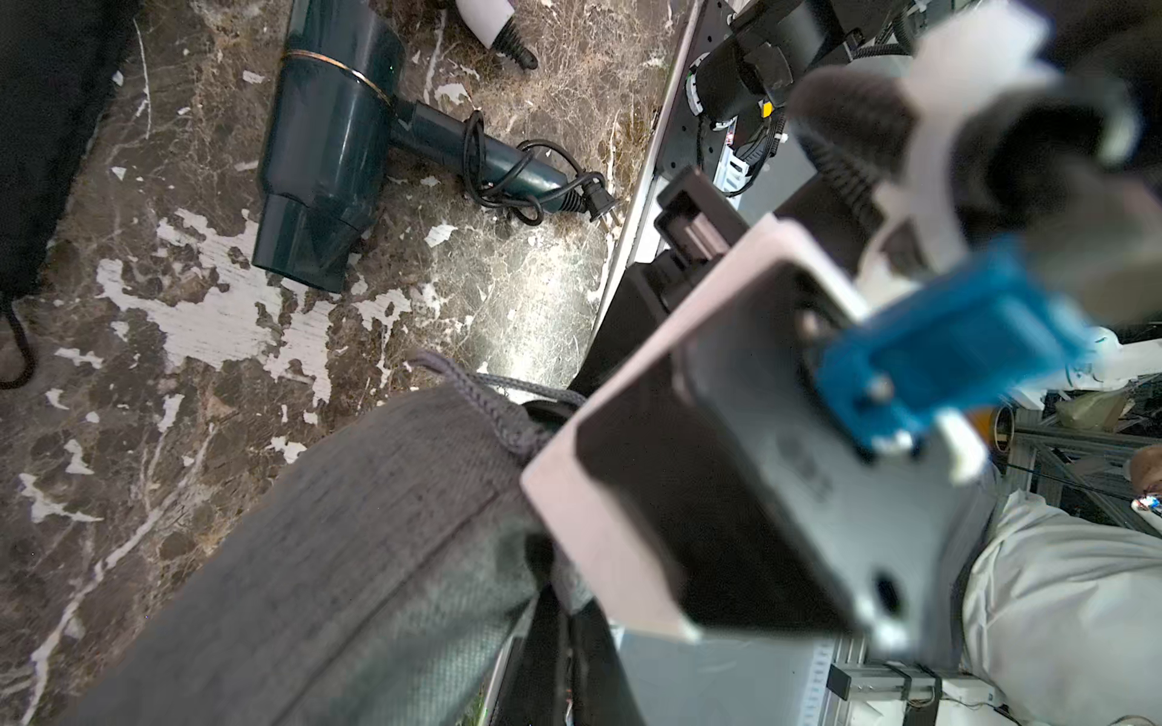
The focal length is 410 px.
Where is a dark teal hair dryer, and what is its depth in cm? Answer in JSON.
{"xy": [341, 117], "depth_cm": 23.9}
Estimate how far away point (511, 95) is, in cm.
34.8
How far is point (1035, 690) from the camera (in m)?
0.662
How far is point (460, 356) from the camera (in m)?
0.337
